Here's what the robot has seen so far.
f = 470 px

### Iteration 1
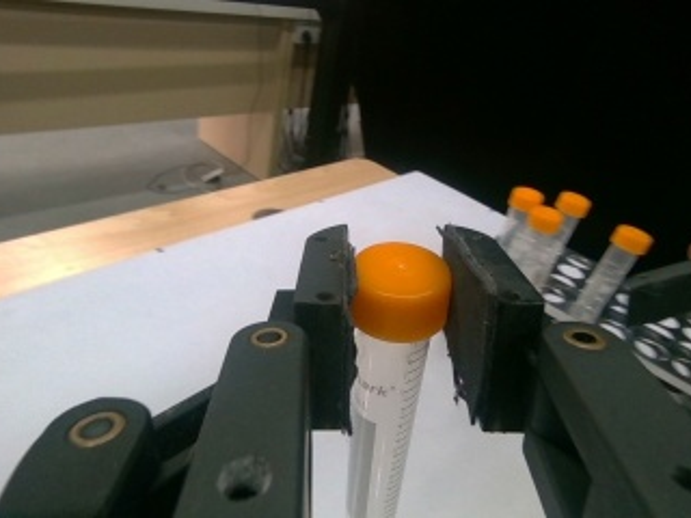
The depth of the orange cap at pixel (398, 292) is 3.2 inches.

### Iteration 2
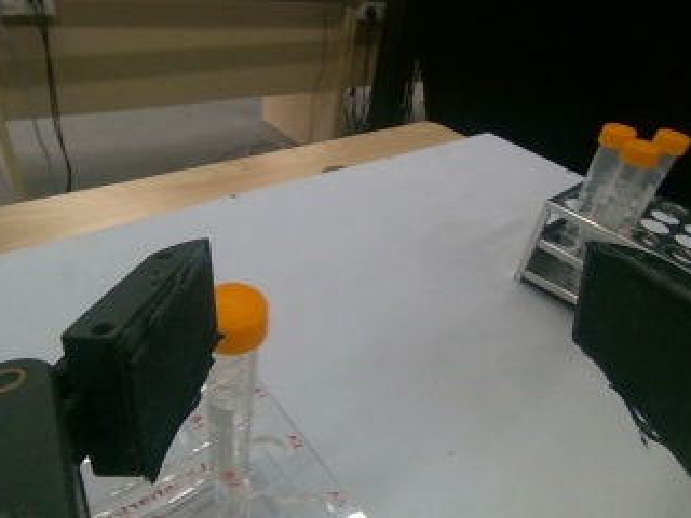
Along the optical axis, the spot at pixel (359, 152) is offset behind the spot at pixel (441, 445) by 13.6 inches.

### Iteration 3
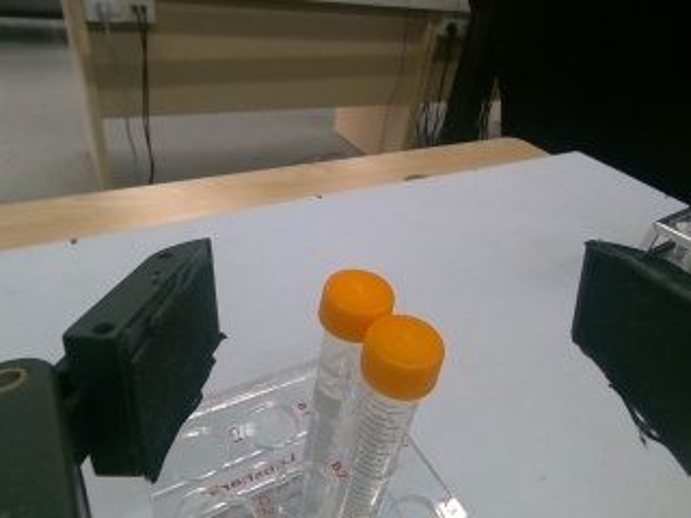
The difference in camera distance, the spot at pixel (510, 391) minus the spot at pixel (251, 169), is -67.0 inches.
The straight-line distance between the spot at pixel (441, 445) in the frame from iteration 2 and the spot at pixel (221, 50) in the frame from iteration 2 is 60.8 inches.
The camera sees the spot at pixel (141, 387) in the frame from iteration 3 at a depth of 2.7 inches.
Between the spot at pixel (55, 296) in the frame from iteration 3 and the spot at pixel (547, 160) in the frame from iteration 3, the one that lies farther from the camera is the spot at pixel (547, 160) in the frame from iteration 3.
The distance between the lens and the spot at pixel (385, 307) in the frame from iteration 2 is 13.0 inches.
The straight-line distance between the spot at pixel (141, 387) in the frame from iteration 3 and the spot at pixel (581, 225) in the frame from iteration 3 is 18.4 inches.
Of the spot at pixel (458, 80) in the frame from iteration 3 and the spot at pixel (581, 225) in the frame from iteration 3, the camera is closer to the spot at pixel (581, 225) in the frame from iteration 3.
